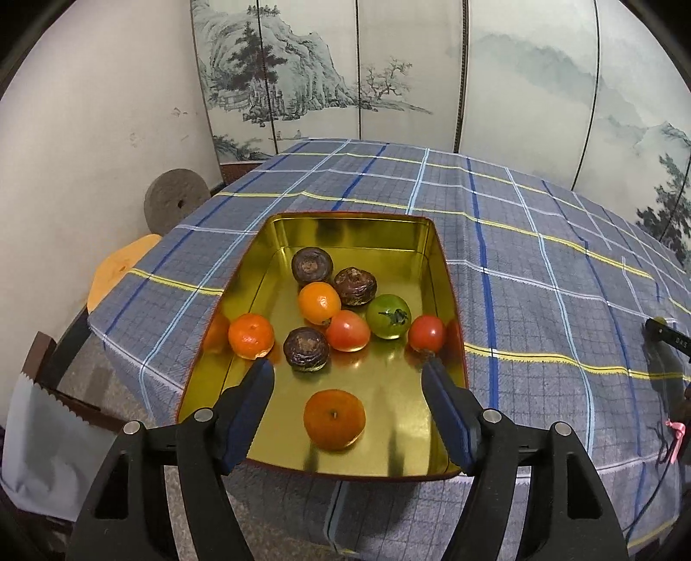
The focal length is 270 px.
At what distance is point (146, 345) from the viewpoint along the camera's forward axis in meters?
0.215

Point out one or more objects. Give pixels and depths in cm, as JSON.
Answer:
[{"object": "gold-lined tin", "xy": [340, 228], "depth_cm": 27.8}]

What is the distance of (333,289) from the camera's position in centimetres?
22.3

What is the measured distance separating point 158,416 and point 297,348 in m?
0.167

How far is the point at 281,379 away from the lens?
0.195 metres

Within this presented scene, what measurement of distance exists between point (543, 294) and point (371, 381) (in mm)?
223

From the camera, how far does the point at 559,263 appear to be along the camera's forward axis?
27.9 cm

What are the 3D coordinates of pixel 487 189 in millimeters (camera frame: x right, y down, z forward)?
(265, -192, 421)

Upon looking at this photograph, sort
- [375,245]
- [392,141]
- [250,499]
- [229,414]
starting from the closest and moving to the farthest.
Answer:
[229,414]
[250,499]
[375,245]
[392,141]

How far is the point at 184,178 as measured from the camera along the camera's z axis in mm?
1244

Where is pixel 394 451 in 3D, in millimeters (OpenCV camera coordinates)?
(32, 109, 156)

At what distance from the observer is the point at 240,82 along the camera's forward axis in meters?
1.008

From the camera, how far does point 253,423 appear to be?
8.3cm

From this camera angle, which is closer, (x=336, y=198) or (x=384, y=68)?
(x=336, y=198)

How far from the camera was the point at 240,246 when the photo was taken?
1.038ft

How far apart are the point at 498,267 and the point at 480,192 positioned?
0.687ft

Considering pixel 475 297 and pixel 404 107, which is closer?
pixel 475 297

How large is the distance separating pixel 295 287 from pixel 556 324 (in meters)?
0.280
